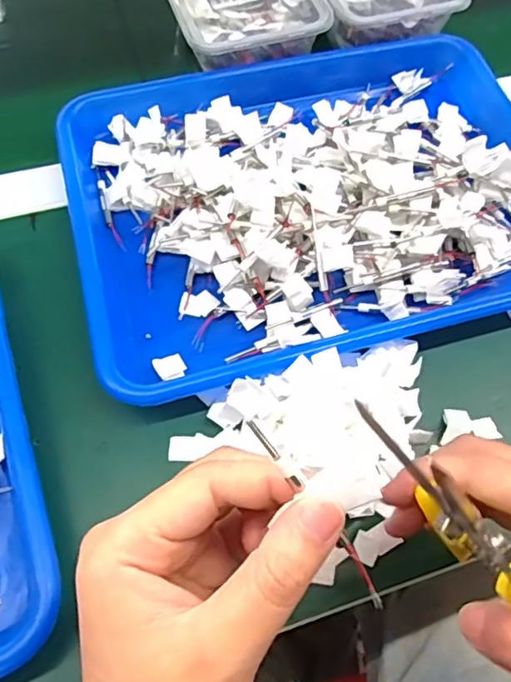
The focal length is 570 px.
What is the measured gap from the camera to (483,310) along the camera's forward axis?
1.201ft

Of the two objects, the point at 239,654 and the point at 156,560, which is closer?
the point at 239,654

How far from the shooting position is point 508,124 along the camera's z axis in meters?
0.421

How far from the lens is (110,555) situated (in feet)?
0.599

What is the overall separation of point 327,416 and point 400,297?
91 millimetres

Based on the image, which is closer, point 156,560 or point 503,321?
point 156,560

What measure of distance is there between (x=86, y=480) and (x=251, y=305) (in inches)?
5.55

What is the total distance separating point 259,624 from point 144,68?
49.3 cm

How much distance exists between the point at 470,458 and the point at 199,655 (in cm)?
13.0

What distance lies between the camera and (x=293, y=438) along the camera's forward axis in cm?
32.4

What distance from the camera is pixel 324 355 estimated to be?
1.072ft

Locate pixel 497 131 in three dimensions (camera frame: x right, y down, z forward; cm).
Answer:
(19.0, -16.5, 43.3)

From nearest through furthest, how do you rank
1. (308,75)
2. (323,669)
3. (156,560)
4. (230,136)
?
(156,560), (230,136), (308,75), (323,669)

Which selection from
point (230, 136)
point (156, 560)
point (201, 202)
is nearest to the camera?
point (156, 560)

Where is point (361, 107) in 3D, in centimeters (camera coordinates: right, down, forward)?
(8.4, -18.5, 44.1)

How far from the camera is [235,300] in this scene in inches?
14.13

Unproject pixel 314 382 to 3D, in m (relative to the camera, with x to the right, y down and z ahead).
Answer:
(0.034, 0.024, 0.325)

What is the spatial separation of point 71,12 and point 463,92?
1.192 feet

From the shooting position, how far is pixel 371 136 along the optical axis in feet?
1.300

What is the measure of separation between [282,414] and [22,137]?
0.352 m

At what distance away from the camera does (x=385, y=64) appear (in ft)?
1.546

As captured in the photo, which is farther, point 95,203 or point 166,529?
point 95,203

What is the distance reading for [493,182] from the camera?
1.234 feet
